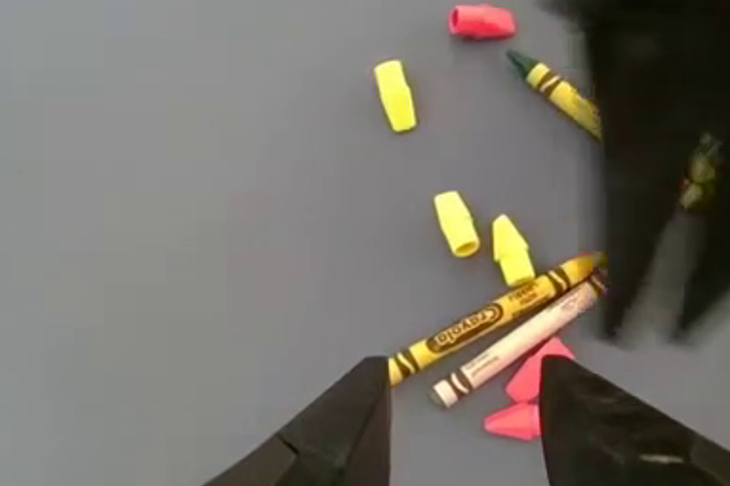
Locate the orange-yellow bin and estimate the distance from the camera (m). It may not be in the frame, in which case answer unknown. unknown
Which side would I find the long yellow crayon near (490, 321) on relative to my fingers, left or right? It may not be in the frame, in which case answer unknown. Right
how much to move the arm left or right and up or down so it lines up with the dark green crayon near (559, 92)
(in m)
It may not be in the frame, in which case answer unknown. Right by 0.04 m and up by 0.04 m
